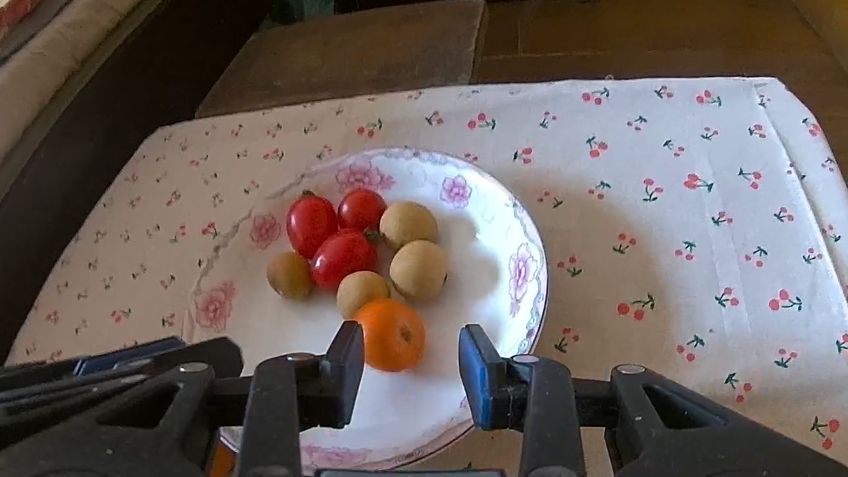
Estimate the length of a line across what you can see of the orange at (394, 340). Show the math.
Physical size: about 3.3 cm
Edge pixels: (383, 299), (402, 370)
Apparent size = sqrt((402 - 383)^2 + (370 - 299)^2) = 73 px
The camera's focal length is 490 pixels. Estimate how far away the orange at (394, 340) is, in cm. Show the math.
Depth = focal length * physical size / apparent size = 490 * 3.3 / 73 = 22.2 cm
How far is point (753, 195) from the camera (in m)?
0.22
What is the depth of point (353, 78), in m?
0.40
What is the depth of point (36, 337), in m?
0.29
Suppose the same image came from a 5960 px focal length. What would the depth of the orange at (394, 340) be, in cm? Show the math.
Depth = focal length * physical size / apparent size = 5960 * 3.3 / 73 = 269.4 cm
